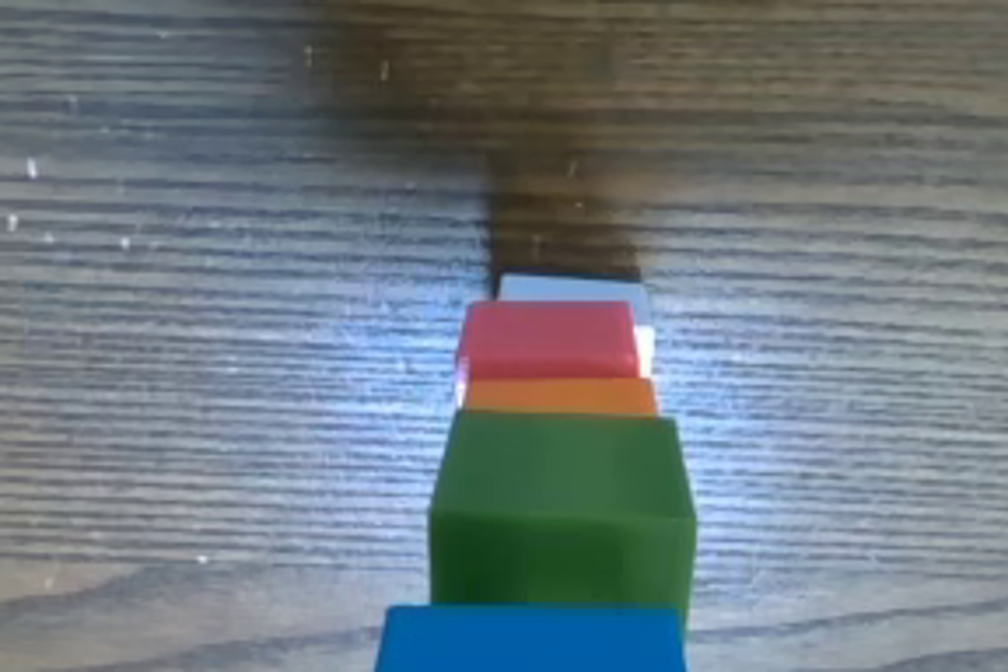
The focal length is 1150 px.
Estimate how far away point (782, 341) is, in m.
0.211
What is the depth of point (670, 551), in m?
0.119
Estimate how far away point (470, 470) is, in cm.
12.4
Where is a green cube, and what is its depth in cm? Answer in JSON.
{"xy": [565, 526], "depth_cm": 11.7}
